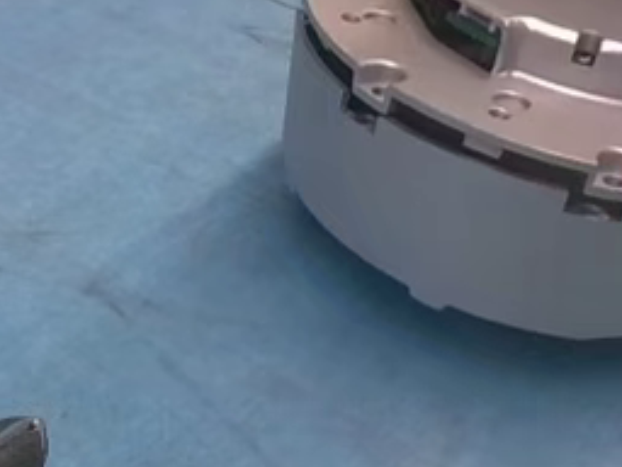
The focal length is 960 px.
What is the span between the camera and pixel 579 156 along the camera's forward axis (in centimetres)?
12.8

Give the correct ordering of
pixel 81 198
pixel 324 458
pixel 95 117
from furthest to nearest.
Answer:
pixel 95 117 → pixel 81 198 → pixel 324 458

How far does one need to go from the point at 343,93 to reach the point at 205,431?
53 millimetres

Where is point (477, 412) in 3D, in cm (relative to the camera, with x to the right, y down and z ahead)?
(2.5, 2.7, 14.5)

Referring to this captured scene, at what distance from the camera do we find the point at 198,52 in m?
0.23

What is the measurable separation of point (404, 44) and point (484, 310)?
0.04m

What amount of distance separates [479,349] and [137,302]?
2.21 inches

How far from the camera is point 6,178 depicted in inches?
7.13

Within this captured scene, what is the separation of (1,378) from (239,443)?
3.7cm

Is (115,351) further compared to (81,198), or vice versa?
(81,198)

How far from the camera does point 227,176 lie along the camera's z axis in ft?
0.62

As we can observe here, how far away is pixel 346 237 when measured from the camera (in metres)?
0.15

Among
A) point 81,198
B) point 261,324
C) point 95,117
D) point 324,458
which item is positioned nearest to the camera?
point 324,458

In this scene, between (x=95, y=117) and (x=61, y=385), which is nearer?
(x=61, y=385)

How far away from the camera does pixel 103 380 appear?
142 millimetres

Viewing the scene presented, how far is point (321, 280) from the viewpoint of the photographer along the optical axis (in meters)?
0.17

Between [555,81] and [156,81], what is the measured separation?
0.10 m

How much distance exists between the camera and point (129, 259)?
16.6 centimetres

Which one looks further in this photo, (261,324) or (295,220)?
(295,220)

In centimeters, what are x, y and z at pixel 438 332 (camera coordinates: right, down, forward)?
(2.1, 1.6, 15.9)

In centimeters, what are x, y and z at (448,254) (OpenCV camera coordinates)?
(2.0, 0.3, 14.2)

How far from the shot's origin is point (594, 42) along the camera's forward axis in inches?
5.56
